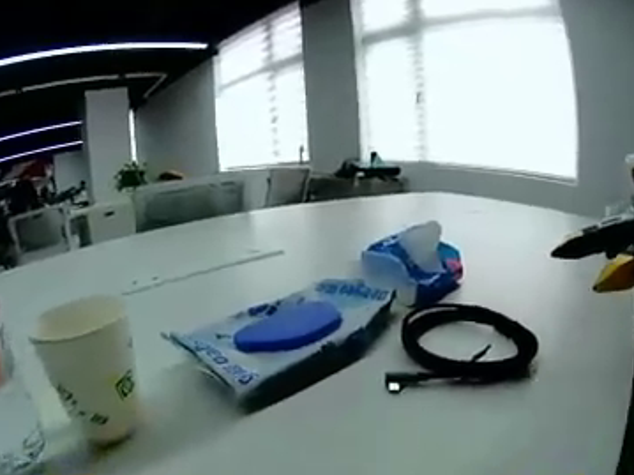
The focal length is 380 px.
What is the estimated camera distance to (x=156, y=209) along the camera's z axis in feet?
3.90

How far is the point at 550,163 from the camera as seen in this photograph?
184.2cm

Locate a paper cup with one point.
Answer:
[89, 368]

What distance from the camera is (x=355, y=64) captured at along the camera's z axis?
8.977ft

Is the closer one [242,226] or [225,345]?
[225,345]

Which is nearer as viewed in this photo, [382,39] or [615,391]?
[615,391]

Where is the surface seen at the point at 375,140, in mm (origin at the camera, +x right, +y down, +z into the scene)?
(447, -763, 2809)

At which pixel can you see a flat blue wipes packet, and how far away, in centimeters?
(279,331), 31.5 centimeters

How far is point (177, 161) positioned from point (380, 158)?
3381 millimetres

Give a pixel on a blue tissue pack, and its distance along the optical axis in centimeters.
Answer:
(412, 269), 43.2 centimeters

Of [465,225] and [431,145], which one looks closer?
[465,225]

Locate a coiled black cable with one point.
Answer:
[467, 345]

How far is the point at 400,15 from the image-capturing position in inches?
94.36

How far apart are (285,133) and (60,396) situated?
3.50 meters

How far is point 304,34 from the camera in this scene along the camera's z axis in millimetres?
3042

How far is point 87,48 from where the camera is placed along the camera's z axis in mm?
3146

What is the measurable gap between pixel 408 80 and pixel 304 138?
115.1 centimetres

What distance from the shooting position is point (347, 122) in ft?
9.56

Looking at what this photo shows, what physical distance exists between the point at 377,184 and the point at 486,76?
1.08 m

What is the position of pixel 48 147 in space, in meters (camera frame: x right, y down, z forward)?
(-4.013, -1.618, 4.537)

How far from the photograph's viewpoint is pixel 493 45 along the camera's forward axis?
1.94m
